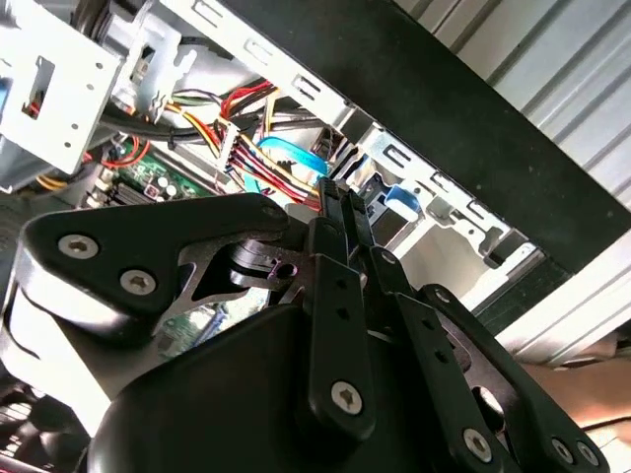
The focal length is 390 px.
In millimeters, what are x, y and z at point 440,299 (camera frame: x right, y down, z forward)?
(39, 20, 121)

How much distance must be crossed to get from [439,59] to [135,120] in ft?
0.67

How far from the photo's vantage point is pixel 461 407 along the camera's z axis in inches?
2.94

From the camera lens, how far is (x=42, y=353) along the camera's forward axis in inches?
2.78

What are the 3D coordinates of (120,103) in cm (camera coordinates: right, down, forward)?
(-13.2, -8.9, 26.4)

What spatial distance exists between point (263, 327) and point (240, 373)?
0.01 m

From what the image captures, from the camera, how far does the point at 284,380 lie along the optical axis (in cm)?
7.0

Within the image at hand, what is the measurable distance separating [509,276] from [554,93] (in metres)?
0.20

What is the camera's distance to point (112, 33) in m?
0.29

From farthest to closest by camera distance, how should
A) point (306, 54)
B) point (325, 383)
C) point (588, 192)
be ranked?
point (588, 192) → point (306, 54) → point (325, 383)

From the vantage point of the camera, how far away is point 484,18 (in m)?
0.29

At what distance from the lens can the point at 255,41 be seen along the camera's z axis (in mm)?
145

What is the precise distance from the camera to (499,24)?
0.29 meters

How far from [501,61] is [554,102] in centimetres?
5.8

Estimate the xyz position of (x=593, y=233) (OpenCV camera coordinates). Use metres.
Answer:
(0.124, -0.001, 0.172)

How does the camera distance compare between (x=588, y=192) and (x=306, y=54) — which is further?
(x=588, y=192)

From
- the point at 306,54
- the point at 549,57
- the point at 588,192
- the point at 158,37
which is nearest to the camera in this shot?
the point at 306,54

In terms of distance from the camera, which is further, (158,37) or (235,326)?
(158,37)

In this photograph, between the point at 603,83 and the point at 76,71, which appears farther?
the point at 603,83

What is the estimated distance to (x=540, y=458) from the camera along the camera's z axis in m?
0.08

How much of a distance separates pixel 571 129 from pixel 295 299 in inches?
13.05

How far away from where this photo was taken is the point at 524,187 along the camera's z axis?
16.3 cm

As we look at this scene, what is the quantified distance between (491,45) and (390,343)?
289 mm
